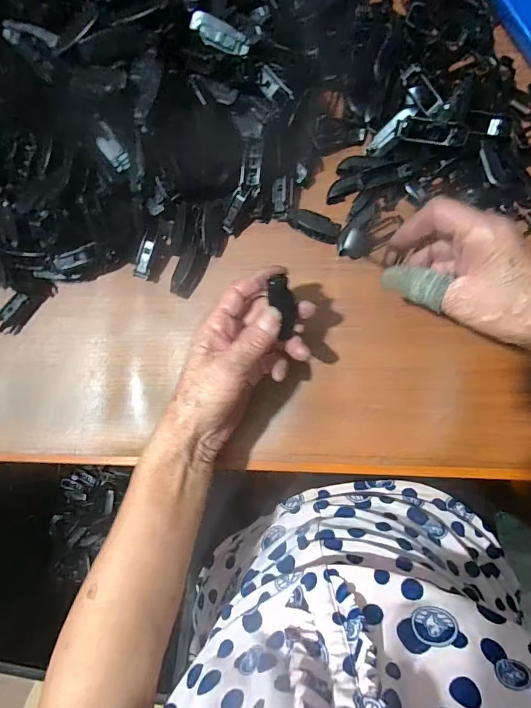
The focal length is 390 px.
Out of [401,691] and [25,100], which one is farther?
[25,100]

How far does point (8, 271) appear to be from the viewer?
0.372 m

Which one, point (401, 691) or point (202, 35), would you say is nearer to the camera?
point (401, 691)

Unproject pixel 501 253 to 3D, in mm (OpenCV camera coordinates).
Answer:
(144, -61, 239)

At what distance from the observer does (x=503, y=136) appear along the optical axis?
1.129 ft

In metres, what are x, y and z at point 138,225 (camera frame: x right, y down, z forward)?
(-0.115, -0.116, 0.355)

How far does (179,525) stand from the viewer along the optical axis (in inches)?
11.49

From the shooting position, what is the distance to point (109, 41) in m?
0.297

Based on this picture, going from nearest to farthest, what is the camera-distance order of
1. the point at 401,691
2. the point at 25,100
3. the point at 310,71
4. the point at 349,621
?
1. the point at 401,691
2. the point at 349,621
3. the point at 25,100
4. the point at 310,71

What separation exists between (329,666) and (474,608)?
11.3 centimetres

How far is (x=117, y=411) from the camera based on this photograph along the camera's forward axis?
371 millimetres

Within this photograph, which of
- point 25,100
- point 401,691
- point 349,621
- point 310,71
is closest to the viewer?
point 401,691

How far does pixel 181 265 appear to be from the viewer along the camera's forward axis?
36.5cm

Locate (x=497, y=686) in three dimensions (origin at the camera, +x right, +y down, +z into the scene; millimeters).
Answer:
(136, 195, 230)

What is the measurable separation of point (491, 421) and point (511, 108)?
0.290 m

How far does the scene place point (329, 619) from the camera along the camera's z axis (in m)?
0.286

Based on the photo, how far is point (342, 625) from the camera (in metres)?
0.280

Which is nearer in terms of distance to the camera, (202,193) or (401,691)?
(401,691)

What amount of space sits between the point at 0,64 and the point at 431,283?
37.7 cm

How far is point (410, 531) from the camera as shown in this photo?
38.0 cm

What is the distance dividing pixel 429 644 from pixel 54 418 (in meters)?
0.354

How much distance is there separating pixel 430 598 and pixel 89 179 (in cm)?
42.7

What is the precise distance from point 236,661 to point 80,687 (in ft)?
0.346
